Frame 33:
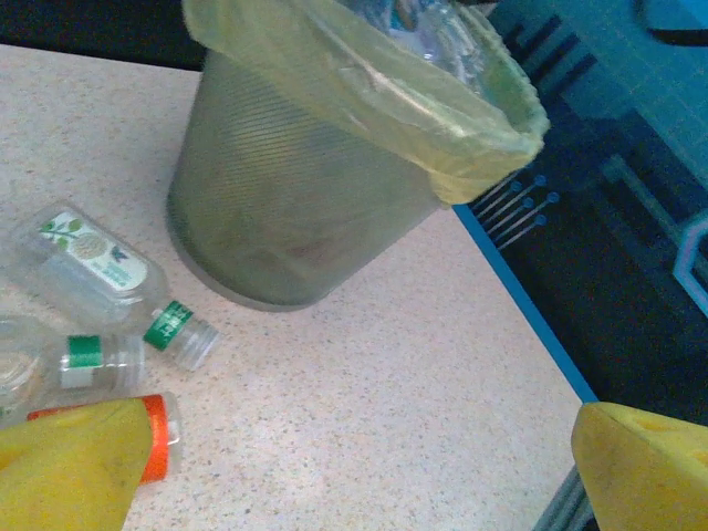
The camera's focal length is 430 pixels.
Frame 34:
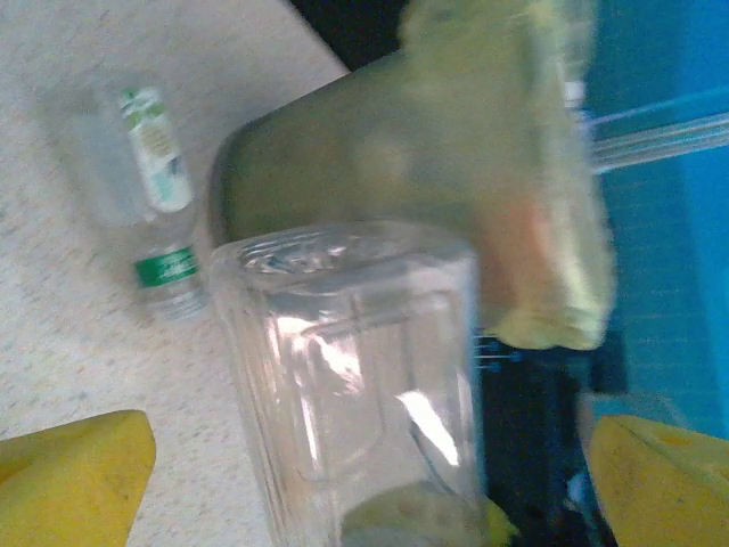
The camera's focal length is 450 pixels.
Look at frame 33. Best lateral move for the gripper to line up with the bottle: left.
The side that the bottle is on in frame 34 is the left.
